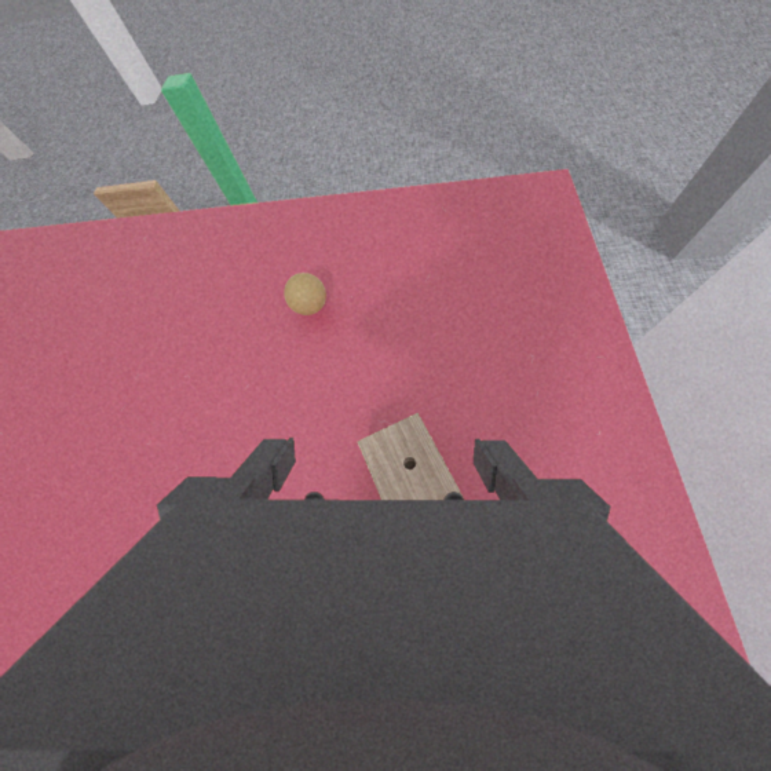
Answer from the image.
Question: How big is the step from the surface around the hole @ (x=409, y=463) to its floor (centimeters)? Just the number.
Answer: 1.5

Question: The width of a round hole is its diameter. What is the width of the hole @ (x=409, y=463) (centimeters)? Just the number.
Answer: 0.9

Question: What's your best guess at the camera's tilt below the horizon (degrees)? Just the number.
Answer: 65

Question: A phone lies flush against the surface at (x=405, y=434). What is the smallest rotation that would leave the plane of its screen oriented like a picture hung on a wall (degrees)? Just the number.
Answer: 90

